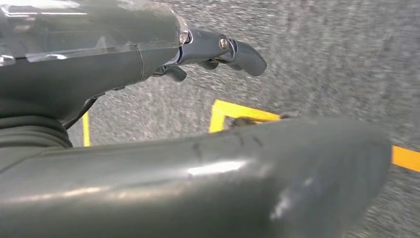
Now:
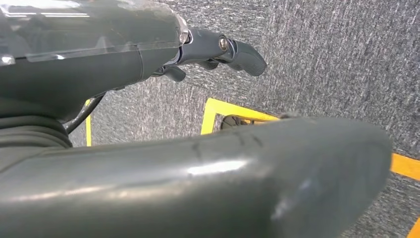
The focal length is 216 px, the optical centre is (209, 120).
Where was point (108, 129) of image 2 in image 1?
[107, 135]
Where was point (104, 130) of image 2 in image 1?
[103, 136]
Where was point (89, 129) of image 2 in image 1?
[87, 135]
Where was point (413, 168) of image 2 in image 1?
out of view
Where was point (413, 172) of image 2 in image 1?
out of view
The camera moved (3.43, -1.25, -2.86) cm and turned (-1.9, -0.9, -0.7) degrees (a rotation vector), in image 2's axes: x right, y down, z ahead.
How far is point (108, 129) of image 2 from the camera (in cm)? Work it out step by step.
Match in image 1: (107, 135)
Lens distortion: small
Corrected for the turn = (107, 135) rotated by (1.9, 0.9, 0.7) degrees = (111, 127)
Shift in x = 111 - 108 = 3 px, too small to triangulate
Depth: about 102.2 cm
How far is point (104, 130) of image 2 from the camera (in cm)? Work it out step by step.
Match in image 1: (103, 136)
Lens distortion: small
Corrected for the turn = (103, 136) rotated by (1.9, 0.9, 0.7) degrees = (107, 127)
Shift in x = 107 - 104 = 3 px, too small to triangulate
Depth: about 104.3 cm
